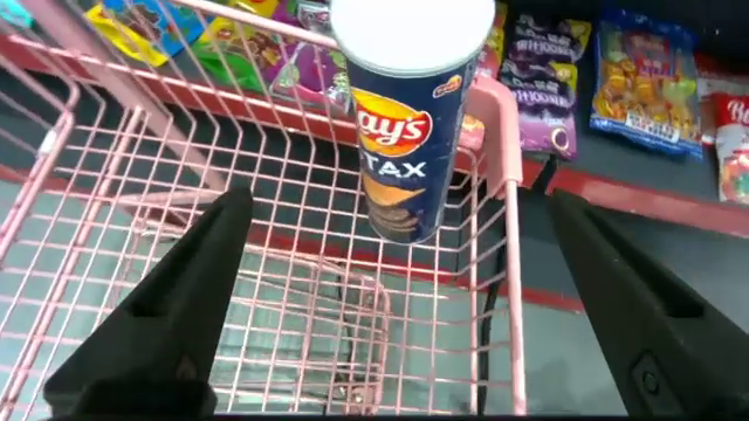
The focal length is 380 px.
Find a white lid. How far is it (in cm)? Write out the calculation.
Position in the image: (404, 36)
Endpoints: (336, 38), (485, 38)
Span in pixels = 485 - 336 = 149 px
Real span ~ 6.1 cm
Distance from the camera = focal length * real span / span in pixels = 380 * 6.1 / 149 = 15.6 cm
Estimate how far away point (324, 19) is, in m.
0.515
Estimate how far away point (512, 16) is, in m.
0.589
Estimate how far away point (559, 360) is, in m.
0.879
